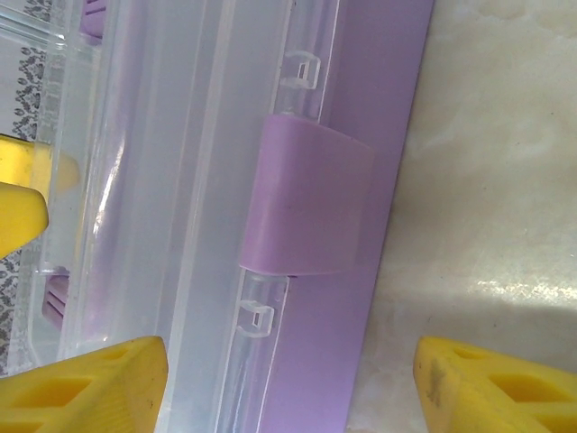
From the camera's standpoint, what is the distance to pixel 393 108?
0.15 meters

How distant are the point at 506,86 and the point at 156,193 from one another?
13.7 cm

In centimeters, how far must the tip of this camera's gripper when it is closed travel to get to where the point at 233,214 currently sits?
4.7

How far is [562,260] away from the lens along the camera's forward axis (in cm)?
12.0

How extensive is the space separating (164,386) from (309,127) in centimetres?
8.4

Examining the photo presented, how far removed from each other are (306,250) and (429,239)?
6.8cm

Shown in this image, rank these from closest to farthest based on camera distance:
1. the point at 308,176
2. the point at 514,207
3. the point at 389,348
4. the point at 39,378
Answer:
1. the point at 39,378
2. the point at 308,176
3. the point at 514,207
4. the point at 389,348

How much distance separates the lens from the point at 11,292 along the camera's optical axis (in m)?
0.63

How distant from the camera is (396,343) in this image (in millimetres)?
163

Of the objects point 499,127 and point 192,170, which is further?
point 499,127

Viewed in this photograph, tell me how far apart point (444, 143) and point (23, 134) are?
2.495 ft

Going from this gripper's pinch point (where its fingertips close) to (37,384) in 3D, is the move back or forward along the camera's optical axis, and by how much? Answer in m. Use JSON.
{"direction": "back", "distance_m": 0.026}

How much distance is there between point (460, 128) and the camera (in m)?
0.15

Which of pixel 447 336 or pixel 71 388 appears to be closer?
pixel 71 388

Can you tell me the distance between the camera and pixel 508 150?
13.5cm

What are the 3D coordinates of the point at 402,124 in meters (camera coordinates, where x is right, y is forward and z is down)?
(0.051, 0.159, -0.043)

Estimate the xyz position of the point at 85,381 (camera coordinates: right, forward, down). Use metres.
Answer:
(-0.040, 0.069, 0.032)

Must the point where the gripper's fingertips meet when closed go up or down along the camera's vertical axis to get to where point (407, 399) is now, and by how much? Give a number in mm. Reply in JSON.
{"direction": "down", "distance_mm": 44}

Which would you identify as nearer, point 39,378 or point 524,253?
point 39,378

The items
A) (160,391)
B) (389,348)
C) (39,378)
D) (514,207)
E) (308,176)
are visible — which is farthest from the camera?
(389,348)

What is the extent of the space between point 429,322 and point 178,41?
5.68 inches

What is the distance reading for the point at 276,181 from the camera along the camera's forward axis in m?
0.11

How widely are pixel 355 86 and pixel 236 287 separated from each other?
0.08m

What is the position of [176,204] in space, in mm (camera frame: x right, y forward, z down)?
(-36, 114, -5)

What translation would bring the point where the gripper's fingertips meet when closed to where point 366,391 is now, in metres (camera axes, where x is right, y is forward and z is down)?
(0.037, 0.079, 0.049)

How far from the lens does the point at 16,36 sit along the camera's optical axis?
2.116 feet

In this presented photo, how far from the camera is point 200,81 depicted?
112 millimetres
